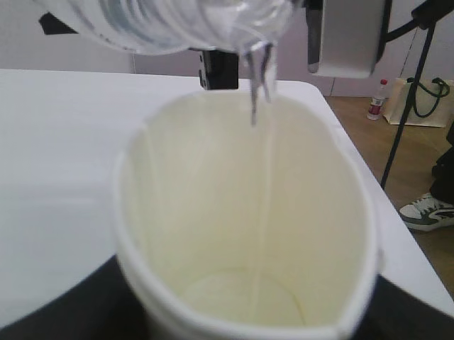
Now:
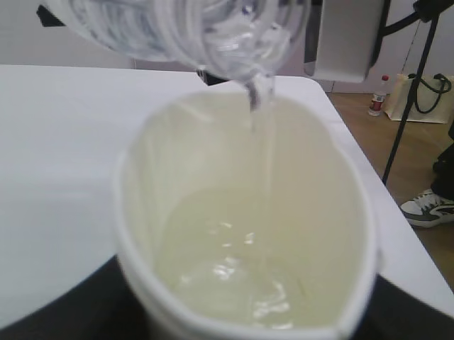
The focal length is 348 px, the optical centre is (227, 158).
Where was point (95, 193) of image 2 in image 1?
[95, 196]
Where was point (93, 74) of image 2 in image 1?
[93, 77]
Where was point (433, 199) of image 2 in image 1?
[431, 203]
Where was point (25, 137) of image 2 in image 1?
[26, 140]
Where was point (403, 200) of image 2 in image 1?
[402, 204]
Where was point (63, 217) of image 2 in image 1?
[64, 220]
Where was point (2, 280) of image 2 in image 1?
[3, 282]
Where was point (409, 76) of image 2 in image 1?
[408, 80]
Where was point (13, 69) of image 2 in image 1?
[13, 72]
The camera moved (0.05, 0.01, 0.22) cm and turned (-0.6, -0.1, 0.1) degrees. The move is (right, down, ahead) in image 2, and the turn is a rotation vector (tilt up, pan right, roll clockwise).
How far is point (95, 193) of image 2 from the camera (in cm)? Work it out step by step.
Match in image 1: (95, 196)
Lens distortion: small
Corrected for the turn = (95, 196) rotated by (0.6, 0.1, -0.1) degrees = (96, 193)
Shift in x = 96 - 95 = 1 px, too small to triangulate
Depth ≈ 27.9 cm
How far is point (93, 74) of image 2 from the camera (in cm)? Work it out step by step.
Match in image 1: (93, 77)
Lens distortion: small
Corrected for the turn = (93, 77) rotated by (0.6, 0.1, -0.1) degrees = (93, 73)
Shift in y = 73 - 74 = -1 px, too small to triangulate
Depth ≈ 47.6 cm
